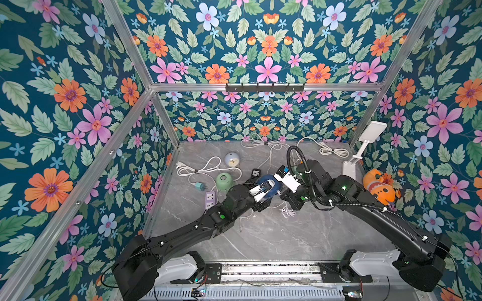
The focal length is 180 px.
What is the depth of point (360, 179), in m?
1.038
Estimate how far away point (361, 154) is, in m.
0.966
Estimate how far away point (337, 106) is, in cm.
106.0
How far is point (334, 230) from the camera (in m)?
0.870
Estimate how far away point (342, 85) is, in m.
0.958
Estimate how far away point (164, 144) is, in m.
1.134
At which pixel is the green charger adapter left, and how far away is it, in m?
(200, 186), 0.976 m
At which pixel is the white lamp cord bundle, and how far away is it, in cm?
(326, 150), 117.3 cm
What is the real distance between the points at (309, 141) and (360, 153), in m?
0.367
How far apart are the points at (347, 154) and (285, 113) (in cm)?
45.2
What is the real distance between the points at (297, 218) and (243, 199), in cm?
43.5
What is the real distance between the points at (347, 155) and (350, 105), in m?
0.293
